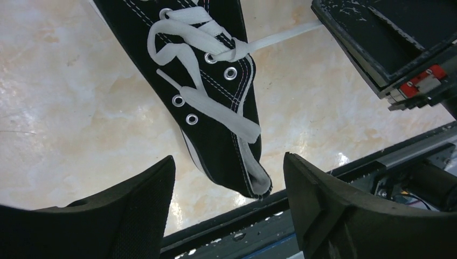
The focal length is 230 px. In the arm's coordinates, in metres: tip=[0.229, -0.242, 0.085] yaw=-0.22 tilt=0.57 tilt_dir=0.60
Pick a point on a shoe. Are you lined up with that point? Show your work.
Shoe: pixel (181, 36)
Going straight down, the gripper lands at: (214, 136)
Error right in the picture ≈ -0.019 m
Error up in the picture ≈ 0.073 m
Picture right, in the arm's axes = (cos(yaw), sin(yaw)) = (cos(-0.22), sin(-0.22)) = (0.976, -0.218)
Picture up, in the arm's axes = (-sin(yaw), cos(yaw)) = (0.218, 0.976)
Move = error right × picture right + error up × picture up = -0.019 × (0.976, -0.218) + 0.073 × (0.218, 0.976) = (-0.003, 0.075) m
Goal = tip + move = (0.229, -0.242) + (-0.003, 0.075) = (0.226, -0.167) m
Length of the move = √((-0.003)² + 0.075²) = 0.075 m
Lined up (within 0.02 m)? 0.075 ≥ 0.02, so no
